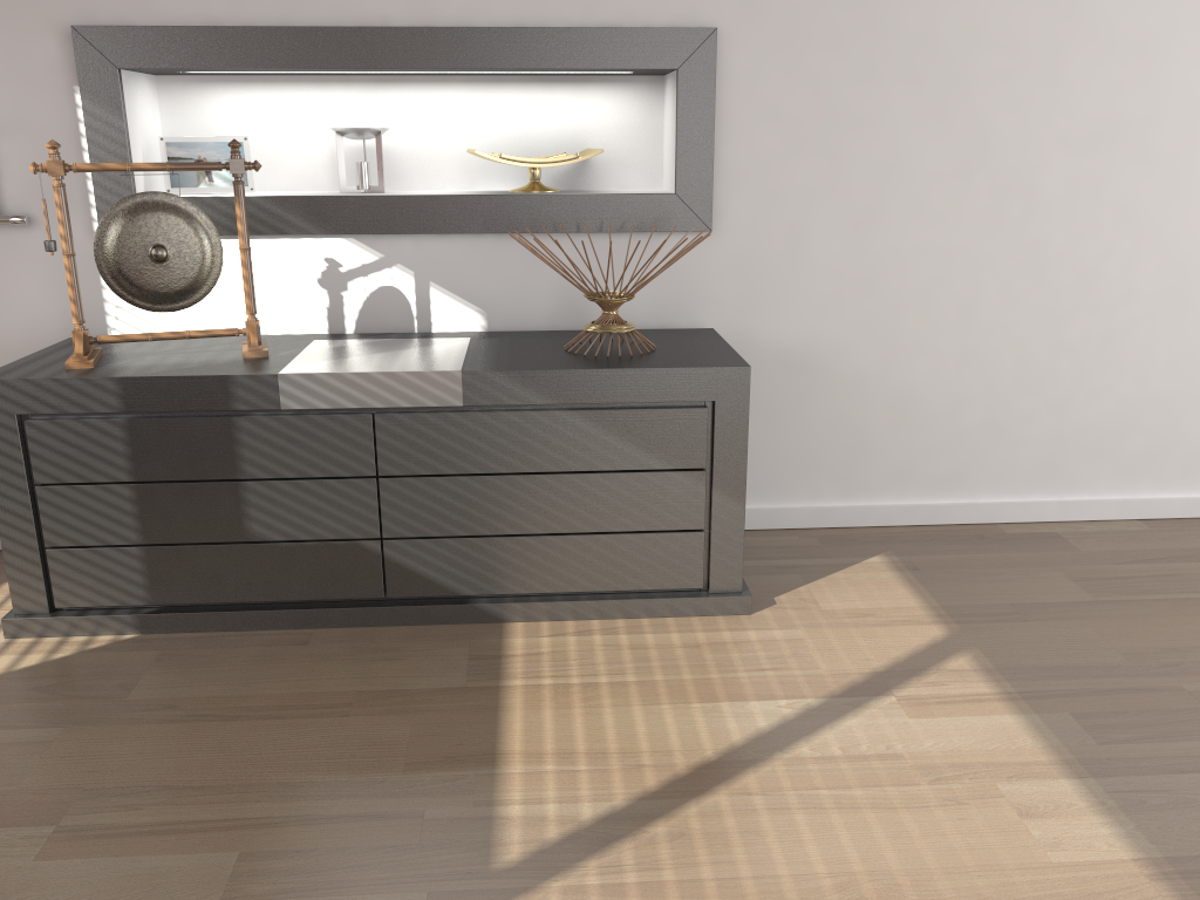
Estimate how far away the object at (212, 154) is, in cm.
277.9
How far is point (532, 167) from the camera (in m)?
2.797
